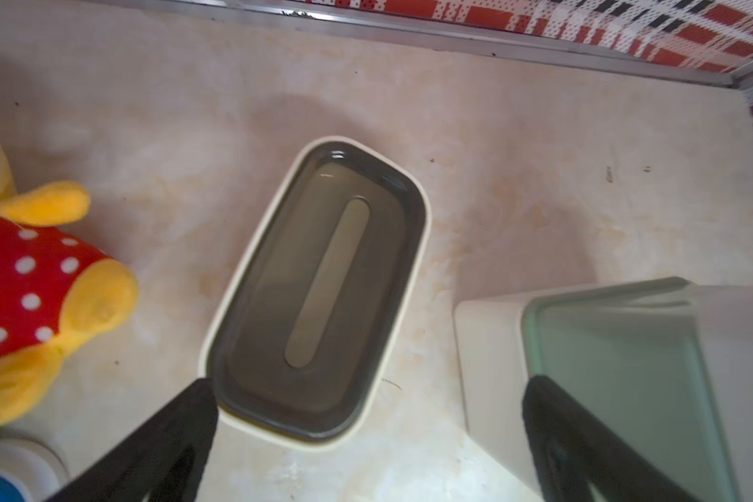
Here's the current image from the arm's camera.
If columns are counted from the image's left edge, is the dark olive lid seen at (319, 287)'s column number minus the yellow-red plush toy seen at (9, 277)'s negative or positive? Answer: positive
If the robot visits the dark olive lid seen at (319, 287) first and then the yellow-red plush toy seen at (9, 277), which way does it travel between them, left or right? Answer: left
